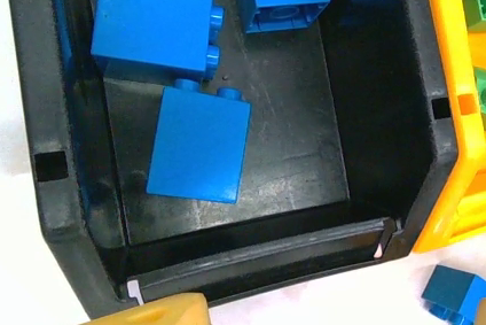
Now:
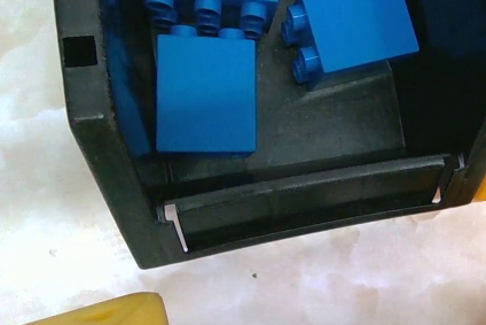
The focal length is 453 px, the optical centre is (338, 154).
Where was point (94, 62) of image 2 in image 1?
[65, 176]
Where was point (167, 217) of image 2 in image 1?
[131, 294]
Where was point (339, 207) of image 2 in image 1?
[290, 268]
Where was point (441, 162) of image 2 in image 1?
[382, 224]
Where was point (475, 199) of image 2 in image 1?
[411, 252]
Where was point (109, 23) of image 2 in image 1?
[77, 131]
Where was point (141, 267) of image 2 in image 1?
out of view
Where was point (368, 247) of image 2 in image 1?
[317, 293]
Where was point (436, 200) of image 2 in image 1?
[377, 255]
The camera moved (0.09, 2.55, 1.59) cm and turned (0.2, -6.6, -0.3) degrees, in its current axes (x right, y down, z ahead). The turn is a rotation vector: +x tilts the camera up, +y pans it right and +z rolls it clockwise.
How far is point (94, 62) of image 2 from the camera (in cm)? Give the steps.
Match in image 1: (65, 176)
Lens distortion: small
With the camera's turn undone = (65, 176) rotated by (-0.2, 6.6, 0.3) degrees = (132, 175)
Shift in y = 175 - 62 = 113 px
Pixels from centre = 175 - 154 = 21 px
Depth = (focal length · move down - pixels from centre · move ahead) / shift = (453 · 2.55 - 21 · 1.59) / 113 = (1155.15 - 33.39) / 113 = 1121.76 / 113 = 9.9 cm
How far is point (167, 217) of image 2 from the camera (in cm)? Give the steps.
Match in image 1: (131, 294)
Lens distortion: small
With the camera's turn undone = (131, 294) rotated by (-0.2, 6.6, 0.3) degrees = (190, 289)
Shift in y = 289 - 217 = 72 px
Pixels from centre = 289 - 154 = 135 px
Depth = (focal length · move down - pixels from centre · move ahead) / shift = (453 · 2.55 - 135 · 1.59) / 72 = (1155.15 - 214.65) / 72 = 940.5 / 72 = 13.1 cm
